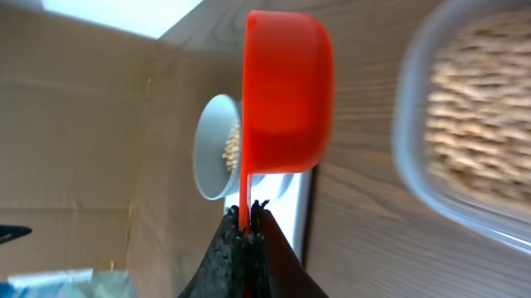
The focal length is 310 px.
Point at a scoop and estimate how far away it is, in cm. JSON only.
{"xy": [287, 81], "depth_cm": 9.3}
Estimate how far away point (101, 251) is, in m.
1.036
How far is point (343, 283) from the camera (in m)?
0.278
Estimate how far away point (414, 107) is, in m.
0.170
